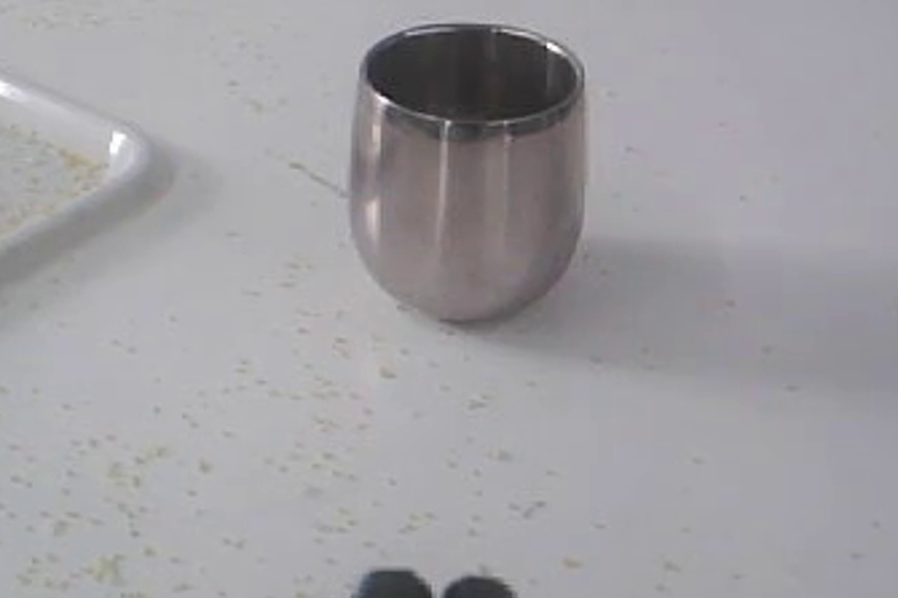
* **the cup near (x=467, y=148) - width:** 8 centimetres.
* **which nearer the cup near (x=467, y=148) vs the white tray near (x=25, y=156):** The cup.
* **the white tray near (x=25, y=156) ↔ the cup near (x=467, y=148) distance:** 22 centimetres.
